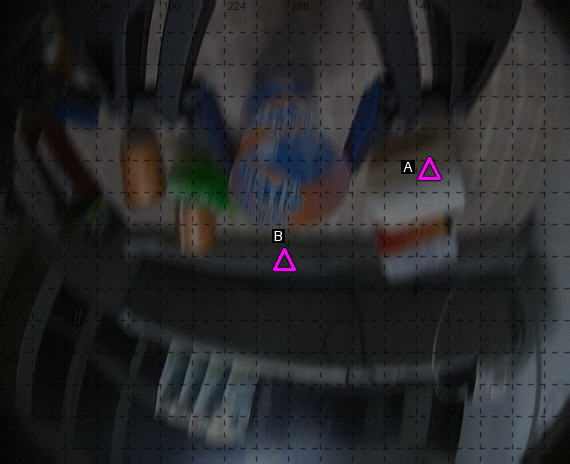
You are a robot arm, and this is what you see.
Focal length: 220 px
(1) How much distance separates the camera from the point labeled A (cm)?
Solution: 16 cm
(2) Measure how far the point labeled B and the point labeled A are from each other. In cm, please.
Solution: 24 cm
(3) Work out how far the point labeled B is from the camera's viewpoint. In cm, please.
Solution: 34 cm
